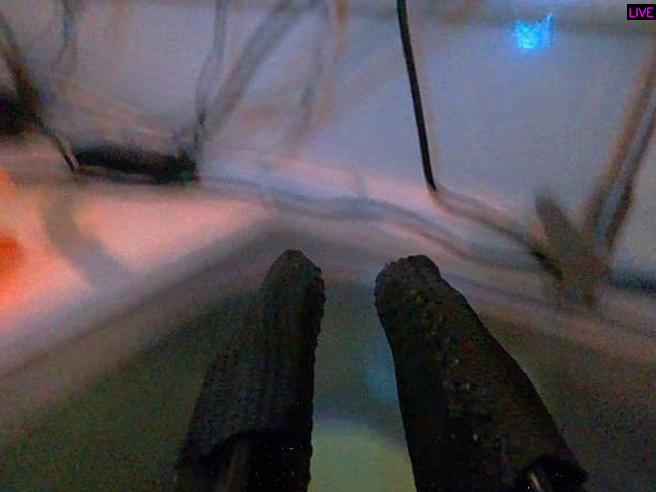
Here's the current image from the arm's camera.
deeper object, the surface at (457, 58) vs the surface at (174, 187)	surface at (174, 187)
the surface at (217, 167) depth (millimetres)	472
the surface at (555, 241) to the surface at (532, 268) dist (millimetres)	75
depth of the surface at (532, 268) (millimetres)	358
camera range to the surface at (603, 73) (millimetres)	298
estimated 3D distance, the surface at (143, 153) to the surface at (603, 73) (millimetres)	425
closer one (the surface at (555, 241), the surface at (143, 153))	surface at (555, 241)
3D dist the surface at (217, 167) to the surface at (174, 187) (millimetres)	51
